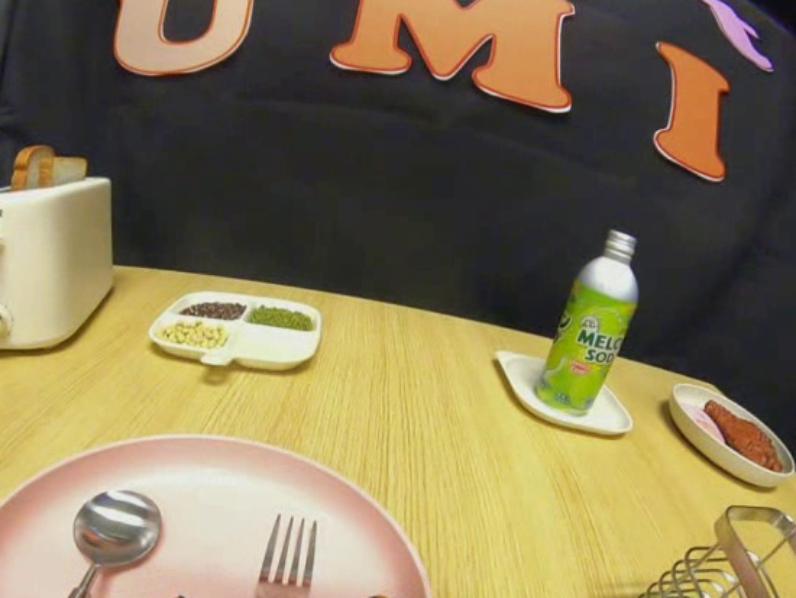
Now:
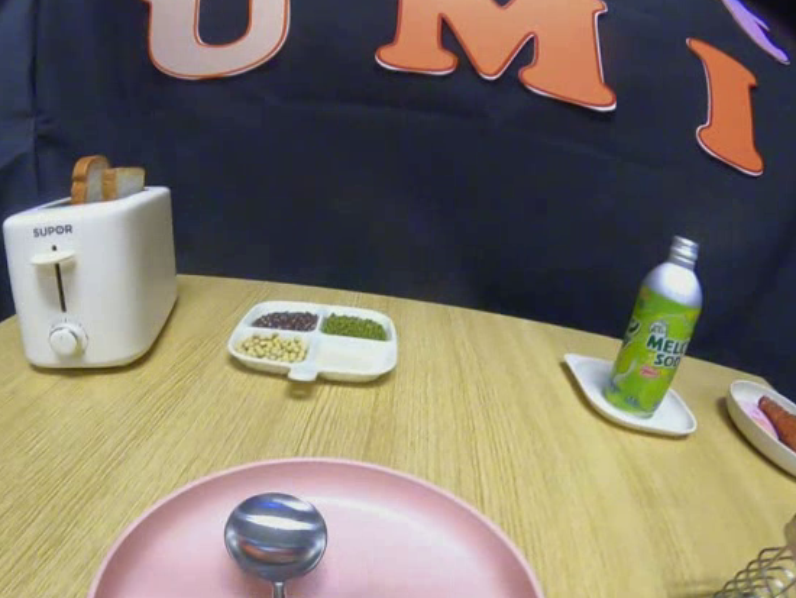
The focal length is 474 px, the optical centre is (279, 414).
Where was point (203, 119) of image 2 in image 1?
[158, 114]
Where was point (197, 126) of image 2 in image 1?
[152, 121]
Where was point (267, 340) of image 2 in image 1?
[189, 328]
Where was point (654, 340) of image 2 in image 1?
[586, 335]
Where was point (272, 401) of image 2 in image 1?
[185, 386]
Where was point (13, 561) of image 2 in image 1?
out of view
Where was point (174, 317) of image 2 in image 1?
[106, 305]
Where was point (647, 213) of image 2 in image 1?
[597, 215]
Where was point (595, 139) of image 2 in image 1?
[547, 141]
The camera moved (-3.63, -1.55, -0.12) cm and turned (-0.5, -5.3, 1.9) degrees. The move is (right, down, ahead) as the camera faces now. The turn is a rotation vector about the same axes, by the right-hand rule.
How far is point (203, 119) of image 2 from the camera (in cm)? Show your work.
Match in image 1: (158, 114)
Lens distortion: too large to triangulate
Depth by eye ≈ 60.2 cm
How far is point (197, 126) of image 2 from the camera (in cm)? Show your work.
Match in image 1: (152, 121)
Lens distortion: too large to triangulate
Depth by eye ≈ 61.1 cm
